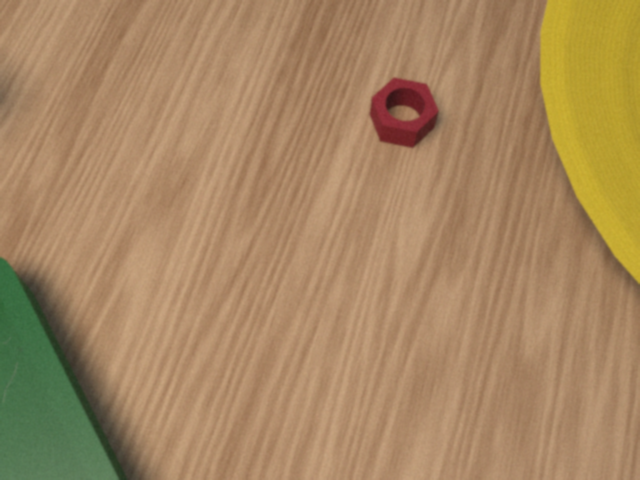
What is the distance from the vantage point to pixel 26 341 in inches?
8.39

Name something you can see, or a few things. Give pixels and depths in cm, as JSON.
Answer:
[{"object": "nut", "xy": [409, 99], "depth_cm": 26.6}]

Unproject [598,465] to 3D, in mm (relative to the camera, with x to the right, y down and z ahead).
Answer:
(77, 62, 220)

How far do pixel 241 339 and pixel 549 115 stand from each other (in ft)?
0.380

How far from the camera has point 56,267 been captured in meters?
0.243

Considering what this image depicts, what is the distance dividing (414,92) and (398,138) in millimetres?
16

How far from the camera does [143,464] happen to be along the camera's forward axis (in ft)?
0.717

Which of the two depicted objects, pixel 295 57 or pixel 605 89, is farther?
pixel 295 57

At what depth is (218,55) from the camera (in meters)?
0.279

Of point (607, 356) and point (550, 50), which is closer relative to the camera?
point (607, 356)

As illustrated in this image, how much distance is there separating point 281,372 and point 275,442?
20 mm

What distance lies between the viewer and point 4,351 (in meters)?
0.229

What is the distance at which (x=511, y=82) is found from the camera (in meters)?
0.275

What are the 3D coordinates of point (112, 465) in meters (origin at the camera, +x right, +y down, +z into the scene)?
(-0.052, 0.057, 0.201)

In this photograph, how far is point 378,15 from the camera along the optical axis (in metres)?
0.287

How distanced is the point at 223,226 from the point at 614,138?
12.5cm

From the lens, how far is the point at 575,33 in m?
0.263

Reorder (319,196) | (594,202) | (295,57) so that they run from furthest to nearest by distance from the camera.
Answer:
1. (295,57)
2. (319,196)
3. (594,202)
